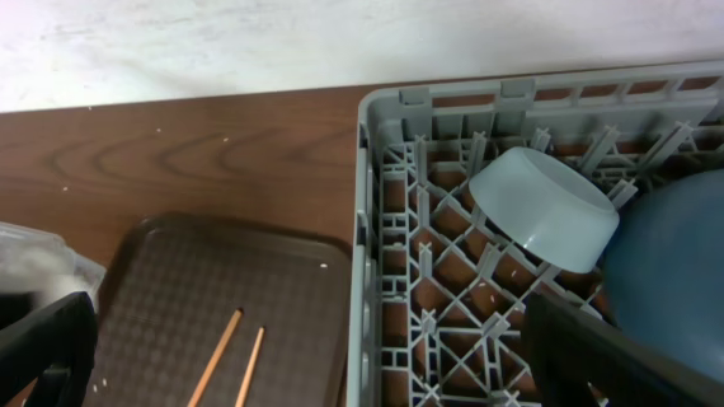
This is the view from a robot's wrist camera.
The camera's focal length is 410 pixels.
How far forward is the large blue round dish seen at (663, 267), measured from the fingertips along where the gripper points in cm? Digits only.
16.9
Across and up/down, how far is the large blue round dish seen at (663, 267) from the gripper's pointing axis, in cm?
24.9 right, 11.0 down
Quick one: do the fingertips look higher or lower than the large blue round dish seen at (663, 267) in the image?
lower
